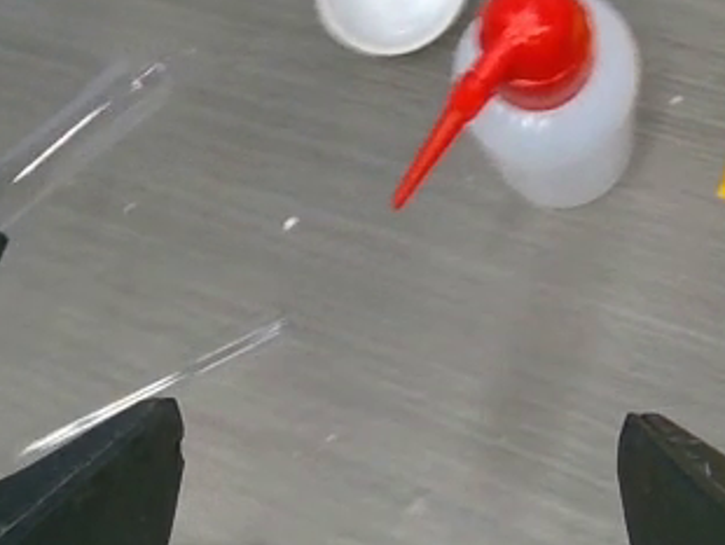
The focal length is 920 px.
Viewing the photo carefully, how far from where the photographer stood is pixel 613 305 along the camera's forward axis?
1.218 ft

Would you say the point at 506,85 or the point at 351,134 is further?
the point at 351,134

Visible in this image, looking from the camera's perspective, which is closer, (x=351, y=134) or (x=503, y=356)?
(x=503, y=356)

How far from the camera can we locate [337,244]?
406mm

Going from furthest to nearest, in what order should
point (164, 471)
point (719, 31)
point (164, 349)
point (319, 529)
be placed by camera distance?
point (164, 349) → point (319, 529) → point (719, 31) → point (164, 471)

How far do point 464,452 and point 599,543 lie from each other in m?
0.067

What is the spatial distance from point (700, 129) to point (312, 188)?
0.167 m

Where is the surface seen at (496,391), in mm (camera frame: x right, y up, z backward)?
(57, -50, -382)

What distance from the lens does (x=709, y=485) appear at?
0.332ft

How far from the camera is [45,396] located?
1.443ft

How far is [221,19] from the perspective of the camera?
1.415 ft

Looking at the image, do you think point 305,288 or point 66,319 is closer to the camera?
point 305,288

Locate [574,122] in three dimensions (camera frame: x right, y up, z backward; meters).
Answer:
(0.065, 0.045, -0.278)

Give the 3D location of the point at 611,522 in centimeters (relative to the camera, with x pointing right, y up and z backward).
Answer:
(10.2, -10.2, -36.4)

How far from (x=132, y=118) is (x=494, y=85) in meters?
0.239

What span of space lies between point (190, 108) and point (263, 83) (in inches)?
1.45

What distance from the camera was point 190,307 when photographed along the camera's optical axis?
0.423m

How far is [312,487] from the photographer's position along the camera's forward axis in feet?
1.313

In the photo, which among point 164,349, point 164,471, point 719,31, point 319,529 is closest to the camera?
point 164,471

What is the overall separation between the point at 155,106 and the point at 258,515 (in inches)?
7.66

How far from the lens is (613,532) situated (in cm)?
36.3

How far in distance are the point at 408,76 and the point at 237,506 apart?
0.672 ft

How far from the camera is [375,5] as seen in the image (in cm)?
39.9
